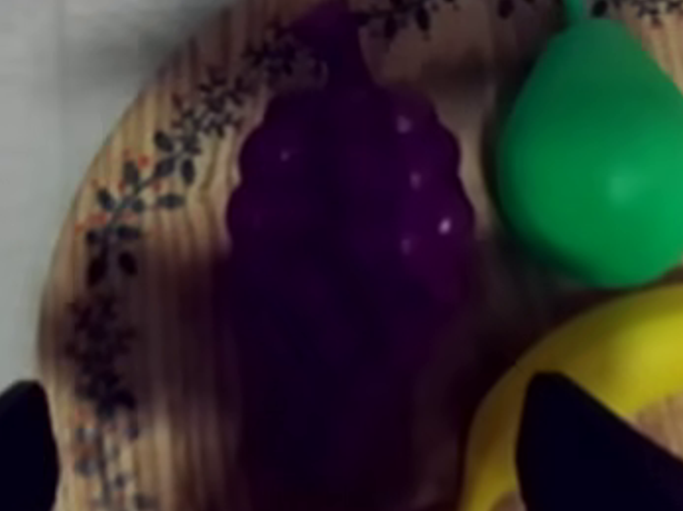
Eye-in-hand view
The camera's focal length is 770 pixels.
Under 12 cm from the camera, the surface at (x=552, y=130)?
No
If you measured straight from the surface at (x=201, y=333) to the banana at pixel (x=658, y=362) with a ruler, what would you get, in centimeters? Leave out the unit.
13.3
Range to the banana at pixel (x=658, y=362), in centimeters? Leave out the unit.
20.2
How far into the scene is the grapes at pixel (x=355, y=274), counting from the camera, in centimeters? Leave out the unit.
18.5
